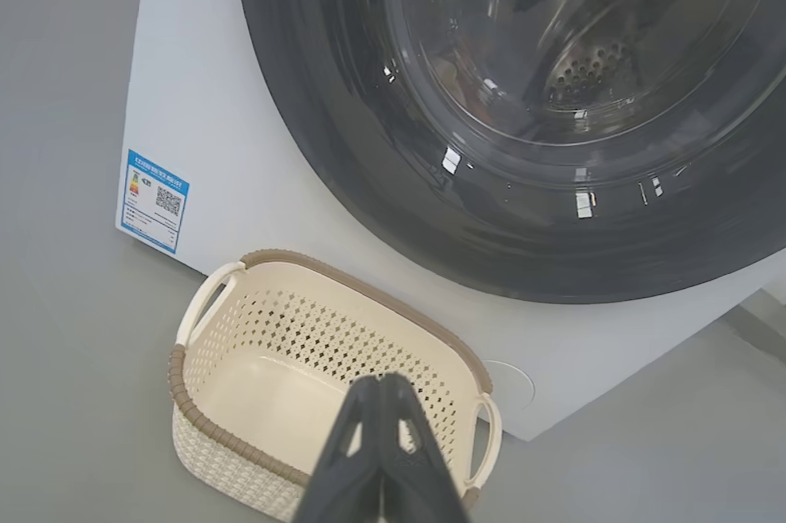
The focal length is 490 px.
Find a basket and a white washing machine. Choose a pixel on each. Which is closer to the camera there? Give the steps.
Basket: at (298, 330), depth ≈ 51.4 cm
White washing machine: at (561, 137), depth ≈ 37.5 cm
Comparison: 37.5 < 51.4
Closer to the camera: white washing machine
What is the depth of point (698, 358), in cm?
102.5
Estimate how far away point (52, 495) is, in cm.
35.6
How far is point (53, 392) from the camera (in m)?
0.401
